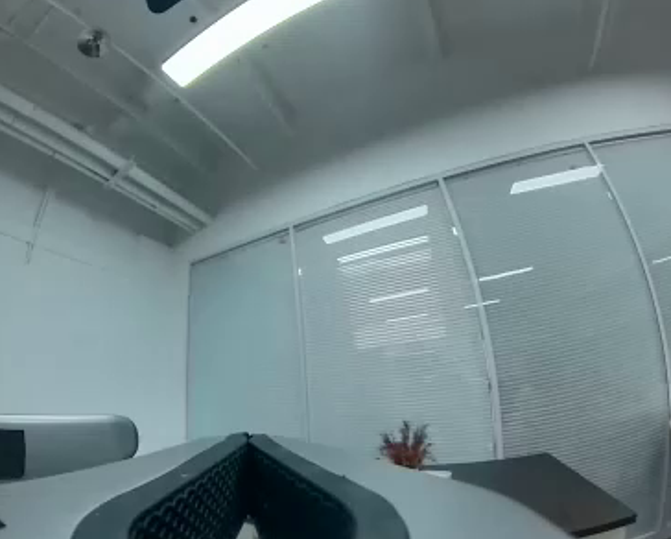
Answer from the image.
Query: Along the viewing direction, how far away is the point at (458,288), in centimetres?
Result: The point at (458,288) sits about 156.2 cm away.
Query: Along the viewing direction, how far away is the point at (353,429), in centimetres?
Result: The point at (353,429) sits about 145.4 cm away.
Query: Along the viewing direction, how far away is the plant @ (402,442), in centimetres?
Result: The plant @ (402,442) sits about 102.8 cm away.
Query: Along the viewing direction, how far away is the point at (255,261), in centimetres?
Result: The point at (255,261) sits about 201.6 cm away.
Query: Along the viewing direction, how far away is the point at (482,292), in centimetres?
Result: The point at (482,292) sits about 150.6 cm away.
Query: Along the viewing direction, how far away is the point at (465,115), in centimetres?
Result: The point at (465,115) sits about 187.5 cm away.
